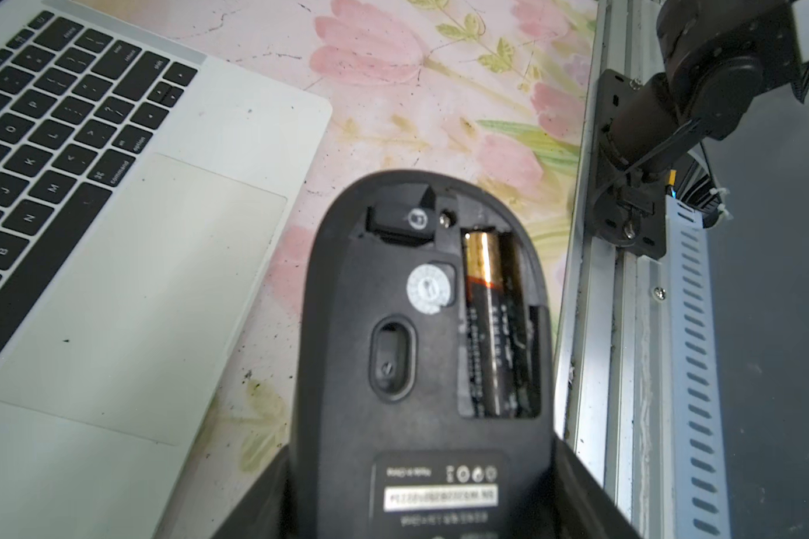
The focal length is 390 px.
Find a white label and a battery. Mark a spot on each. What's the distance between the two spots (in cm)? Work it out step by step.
White label: at (434, 495), depth ≈ 7.3 cm
Battery: at (489, 318), depth ≈ 9.0 cm
Gap in the image plane ≈ 3.1 cm
Depth gap = 9.0 - 7.3 = 1.7 cm
Total distance = √(gap in the image plane² + depth gap²) = √(3.1² + 1.7²) = 3.5 cm
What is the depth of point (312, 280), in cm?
8.3
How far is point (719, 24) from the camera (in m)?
0.237
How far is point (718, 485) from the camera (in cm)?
25.6
